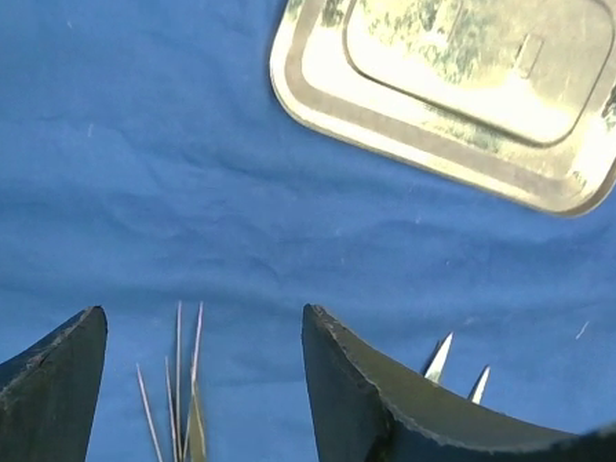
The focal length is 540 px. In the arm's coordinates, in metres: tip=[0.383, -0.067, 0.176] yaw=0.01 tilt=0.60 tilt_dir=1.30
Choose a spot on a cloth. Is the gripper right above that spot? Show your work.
Cloth: at (37, 127)
Going straight down, the gripper lands at: (163, 194)
Error right in the picture ≈ -0.062 m
Error up in the picture ≈ 0.037 m
Picture right, in the arm's axes = (cos(yaw), sin(yaw)) = (cos(0.01), sin(0.01)) = (1.000, 0.010)
Picture up, in the arm's axes = (-sin(yaw), cos(yaw)) = (-0.010, 1.000)
Move = error right × picture right + error up × picture up = -0.062 × (1.000, 0.010) + 0.037 × (-0.010, 1.000) = (-0.062, 0.036) m
Target = tip + move = (0.383, -0.067) + (-0.062, 0.036) = (0.321, -0.031) m
Distance to move = √((-0.062)² + 0.036²) = 0.072 m
Lined up (within 0.02 m)? 0.072 ≥ 0.02, so no
